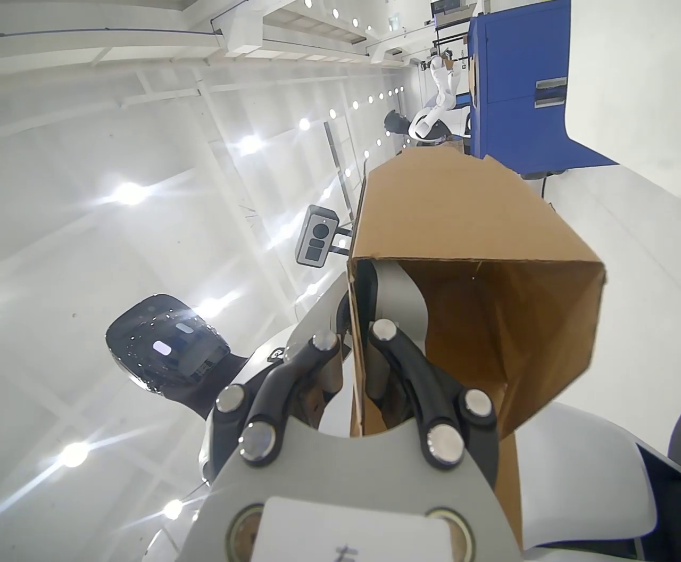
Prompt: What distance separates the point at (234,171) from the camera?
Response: Depth: 164.1 inches.

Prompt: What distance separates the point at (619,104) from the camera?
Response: Depth: 13.1 inches.

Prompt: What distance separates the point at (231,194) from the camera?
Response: Depth: 162.4 inches.

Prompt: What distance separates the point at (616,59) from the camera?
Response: Depth: 12.9 inches.

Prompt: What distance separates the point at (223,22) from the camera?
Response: Depth: 141.5 inches.

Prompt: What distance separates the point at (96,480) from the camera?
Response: Depth: 102.8 inches.

